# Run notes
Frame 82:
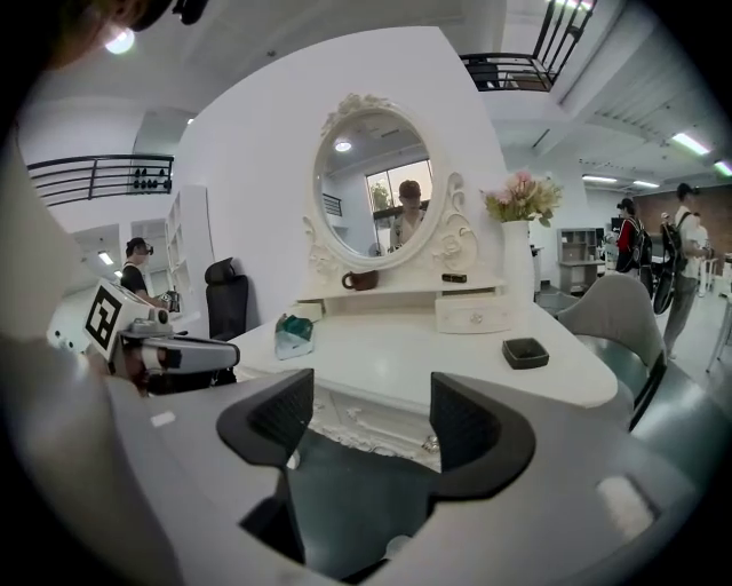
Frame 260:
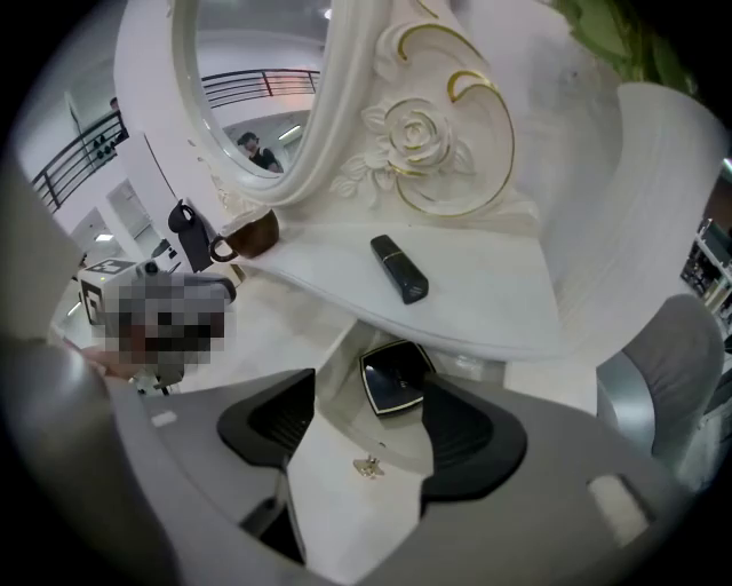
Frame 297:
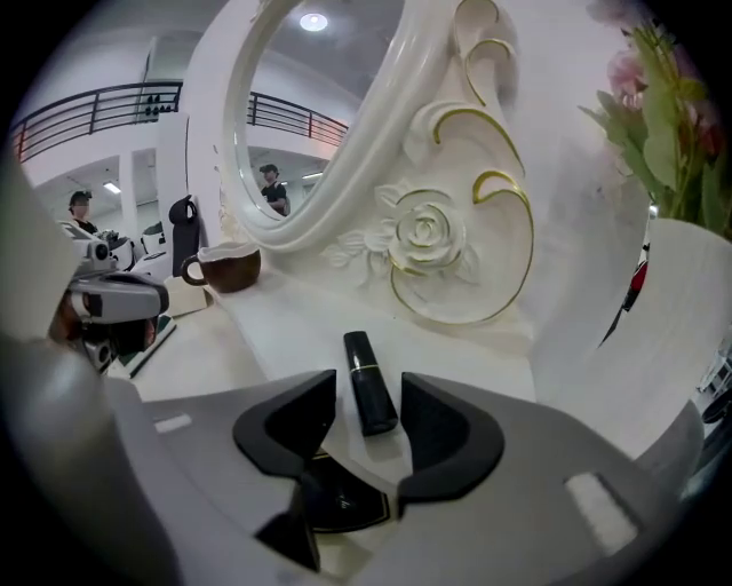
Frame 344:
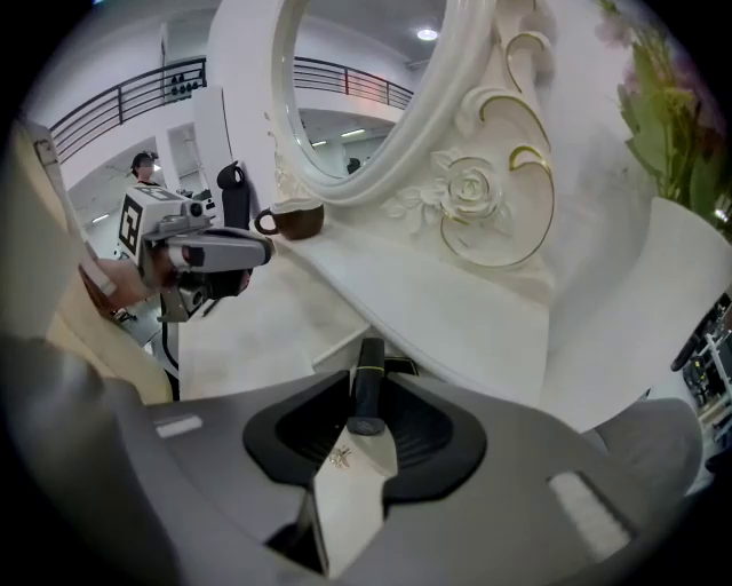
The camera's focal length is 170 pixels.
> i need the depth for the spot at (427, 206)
19.8 centimetres.
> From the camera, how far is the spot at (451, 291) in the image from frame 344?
17.6 centimetres.
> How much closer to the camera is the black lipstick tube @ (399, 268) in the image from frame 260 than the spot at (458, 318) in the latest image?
2.2 centimetres.
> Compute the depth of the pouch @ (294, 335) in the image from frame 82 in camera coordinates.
37.5 centimetres.
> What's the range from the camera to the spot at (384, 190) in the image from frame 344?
22.5 centimetres.
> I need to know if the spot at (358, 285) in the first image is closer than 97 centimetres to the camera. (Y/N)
Y.
